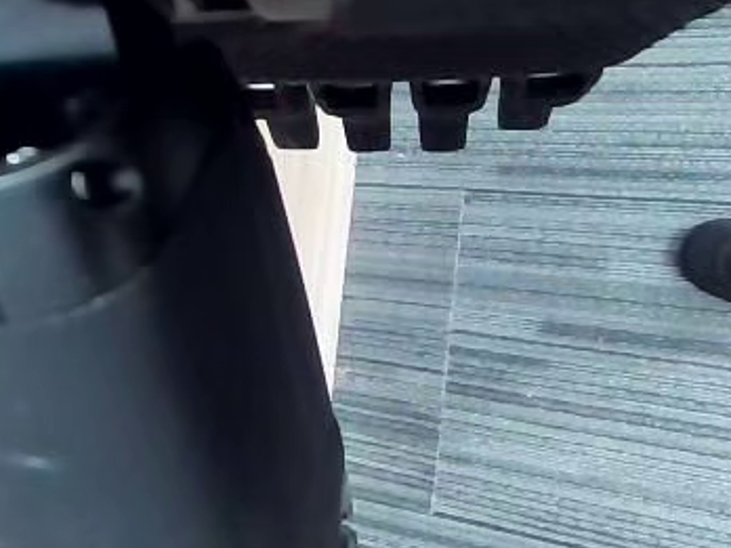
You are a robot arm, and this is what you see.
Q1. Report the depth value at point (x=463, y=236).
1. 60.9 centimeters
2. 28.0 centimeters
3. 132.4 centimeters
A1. 1

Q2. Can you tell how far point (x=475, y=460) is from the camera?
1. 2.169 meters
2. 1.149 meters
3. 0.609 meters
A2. 3

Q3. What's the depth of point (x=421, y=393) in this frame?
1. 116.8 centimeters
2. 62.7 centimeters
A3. 2

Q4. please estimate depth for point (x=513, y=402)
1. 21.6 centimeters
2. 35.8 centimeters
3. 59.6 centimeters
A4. 3

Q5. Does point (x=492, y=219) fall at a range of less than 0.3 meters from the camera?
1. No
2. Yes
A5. 1

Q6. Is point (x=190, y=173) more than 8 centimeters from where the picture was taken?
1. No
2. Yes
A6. 1

